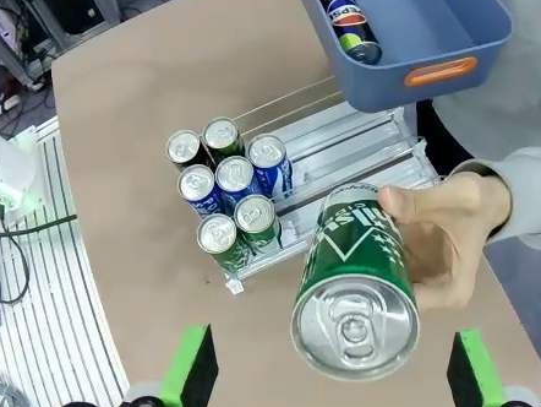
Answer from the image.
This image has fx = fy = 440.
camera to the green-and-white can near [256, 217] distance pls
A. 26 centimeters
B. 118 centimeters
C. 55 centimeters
C
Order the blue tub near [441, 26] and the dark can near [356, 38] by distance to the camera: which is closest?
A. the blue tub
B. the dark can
B
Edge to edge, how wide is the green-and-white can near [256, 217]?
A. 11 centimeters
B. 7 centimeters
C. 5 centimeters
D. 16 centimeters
C
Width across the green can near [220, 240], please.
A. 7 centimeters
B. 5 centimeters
B
